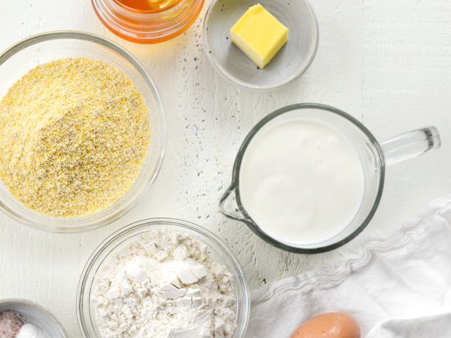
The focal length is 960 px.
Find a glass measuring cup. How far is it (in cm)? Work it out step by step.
Position in the image: (364, 152)
Endpoints: (221, 208), (437, 132)
Size in pixels = √((437 − 221)² + (208 − 132)²) = 229 px
Actual size ≈ 16.7 cm
Depth = focal length × actual size / size in pixels = 960 × 16.7 / 229 = 70.0 cm
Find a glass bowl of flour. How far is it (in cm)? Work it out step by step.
Position in the image: (163, 303)
Endpoints: (78, 309), (248, 297)
Size in pixels = √((248 − 78)² + (309 − 297)²) = 170 px
Actual size ≈ 12.6 cm
Depth = focal length × actual size / size in pixels = 960 × 12.6 / 170 = 71.2 cm
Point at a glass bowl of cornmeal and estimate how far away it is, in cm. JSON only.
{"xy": [65, 132], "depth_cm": 69.7}
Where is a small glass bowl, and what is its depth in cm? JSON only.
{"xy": [8, 77], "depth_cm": 74.2}
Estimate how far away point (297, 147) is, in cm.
69.8
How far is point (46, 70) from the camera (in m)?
0.722
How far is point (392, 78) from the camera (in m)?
0.747
